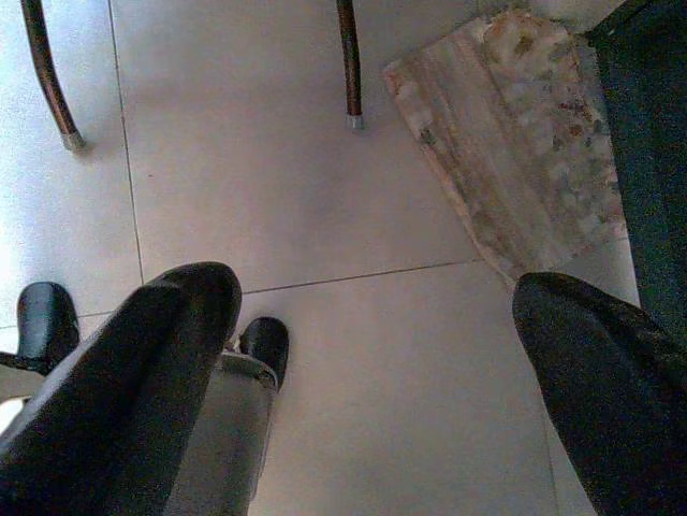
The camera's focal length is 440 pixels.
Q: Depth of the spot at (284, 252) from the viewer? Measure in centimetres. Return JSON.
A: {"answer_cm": 64.4}
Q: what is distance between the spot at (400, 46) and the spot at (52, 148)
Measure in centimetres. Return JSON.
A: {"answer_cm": 53.3}
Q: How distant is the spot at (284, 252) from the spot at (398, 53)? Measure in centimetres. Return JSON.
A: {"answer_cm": 35.7}
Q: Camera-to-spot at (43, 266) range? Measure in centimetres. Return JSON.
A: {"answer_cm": 59.9}
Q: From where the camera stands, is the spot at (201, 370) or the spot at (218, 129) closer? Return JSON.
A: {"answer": "spot at (201, 370)"}
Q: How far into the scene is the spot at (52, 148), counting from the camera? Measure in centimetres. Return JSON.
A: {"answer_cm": 60.3}
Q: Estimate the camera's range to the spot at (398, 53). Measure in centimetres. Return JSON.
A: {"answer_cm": 67.3}
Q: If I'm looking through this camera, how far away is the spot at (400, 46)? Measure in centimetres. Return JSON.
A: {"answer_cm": 67.4}
